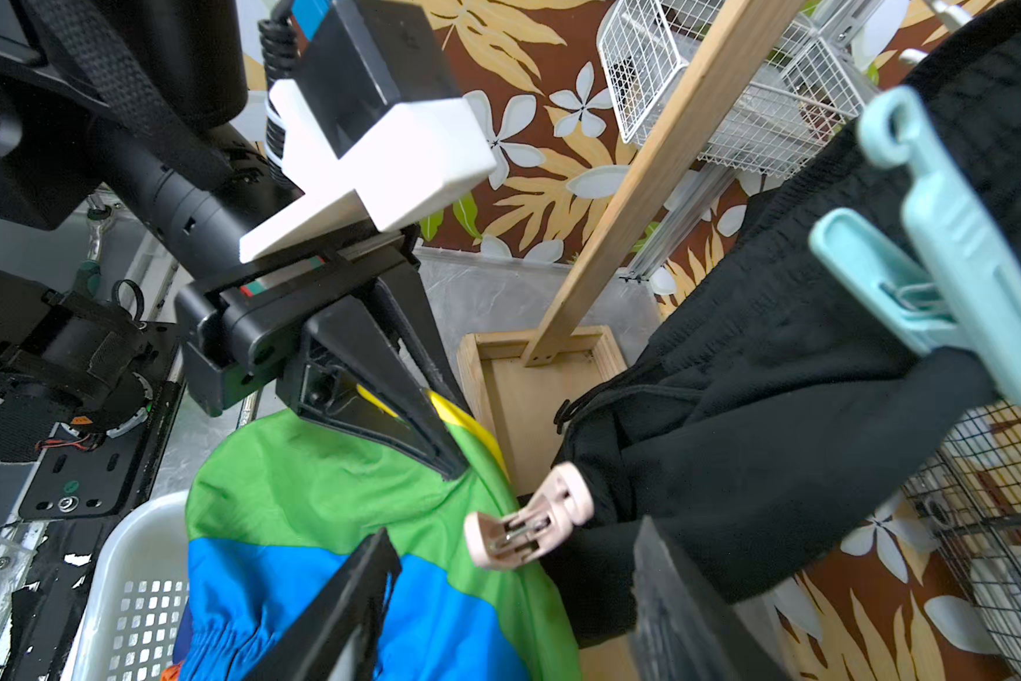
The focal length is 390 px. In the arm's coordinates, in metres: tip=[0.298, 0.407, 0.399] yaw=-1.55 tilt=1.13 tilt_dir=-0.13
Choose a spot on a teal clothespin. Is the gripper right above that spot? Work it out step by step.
Teal clothespin: at (967, 303)
Where the gripper would land: (498, 569)
Error right in the image ~ 0.074 m
Error up in the image ~ 0.039 m
Image right, in the arm's axes = (cos(yaw), sin(yaw)) = (cos(-1.55), sin(-1.55)) = (0.021, -1.000)
Image up, in the arm's axes = (-sin(yaw), cos(yaw)) = (1.000, 0.021)
Move = error right * image right + error up * image up = 0.074 * (0.021, -1.000) + 0.039 * (1.000, 0.021) = (0.041, -0.073) m
New position = tip + move = (0.298, 0.407) + (0.041, -0.073) = (0.339, 0.334) m
Distance to move = sqrt(0.041**2 + (-0.073)**2) = 0.084 m
Lined up (within 0.02 m)? 0.084 >= 0.02, so no
